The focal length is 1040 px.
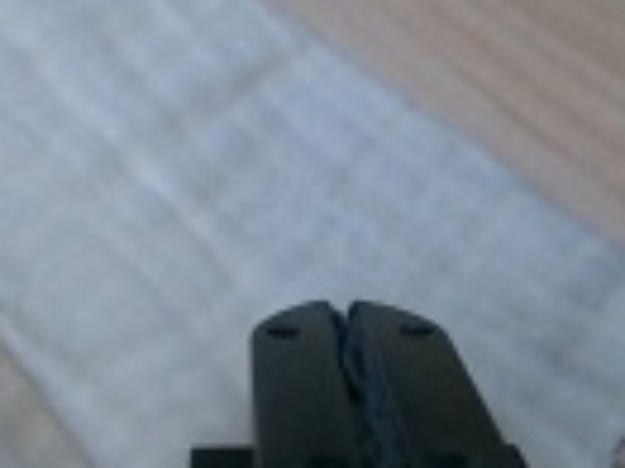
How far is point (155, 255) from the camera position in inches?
4.78

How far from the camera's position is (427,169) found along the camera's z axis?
0.423ft

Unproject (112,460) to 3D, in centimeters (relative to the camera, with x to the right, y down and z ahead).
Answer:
(-2.1, 2.4, 10.5)

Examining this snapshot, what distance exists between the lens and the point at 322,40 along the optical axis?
0.163m

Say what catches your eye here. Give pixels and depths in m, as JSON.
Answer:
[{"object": "cloth", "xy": [150, 150], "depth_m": 0.133}]

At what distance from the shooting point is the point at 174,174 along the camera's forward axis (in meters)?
0.130

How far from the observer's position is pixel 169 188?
0.129 m

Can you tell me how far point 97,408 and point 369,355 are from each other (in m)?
0.033

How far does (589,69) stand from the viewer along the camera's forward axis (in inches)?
6.48

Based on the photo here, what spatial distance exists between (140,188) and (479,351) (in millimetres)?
46

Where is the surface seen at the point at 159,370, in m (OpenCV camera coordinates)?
(-0.017, 0.015, 0.110)

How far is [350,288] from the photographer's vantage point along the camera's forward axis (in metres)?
0.121

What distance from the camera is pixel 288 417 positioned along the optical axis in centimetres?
8.1

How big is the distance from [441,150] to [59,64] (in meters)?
0.054
